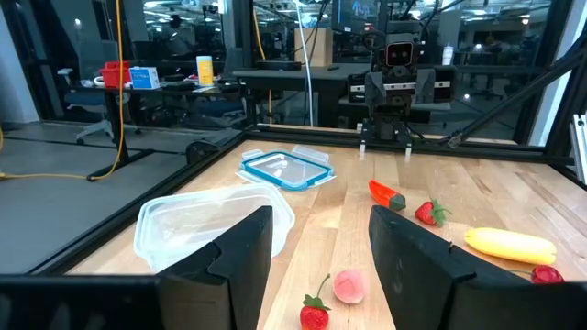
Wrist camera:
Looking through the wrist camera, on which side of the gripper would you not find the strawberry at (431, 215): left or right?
Left

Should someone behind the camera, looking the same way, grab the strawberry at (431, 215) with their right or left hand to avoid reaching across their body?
Right

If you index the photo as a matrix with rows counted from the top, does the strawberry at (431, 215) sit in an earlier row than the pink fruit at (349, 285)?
Yes

